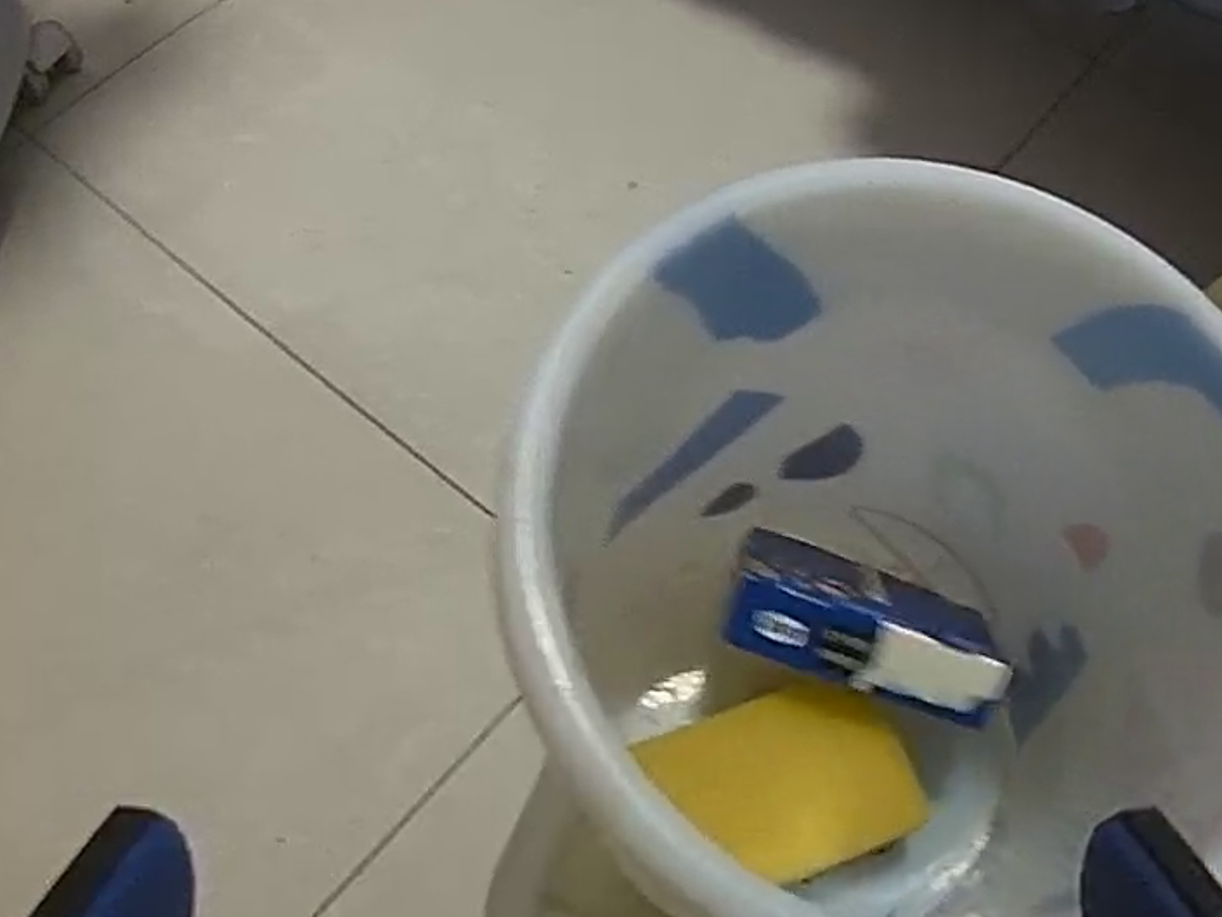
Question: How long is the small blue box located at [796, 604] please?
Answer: about 9.0 cm

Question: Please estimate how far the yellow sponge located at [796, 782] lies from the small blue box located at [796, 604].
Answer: about 5.6 cm

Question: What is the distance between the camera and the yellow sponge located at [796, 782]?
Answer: about 32.3 cm

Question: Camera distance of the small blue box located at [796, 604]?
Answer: about 32.1 cm

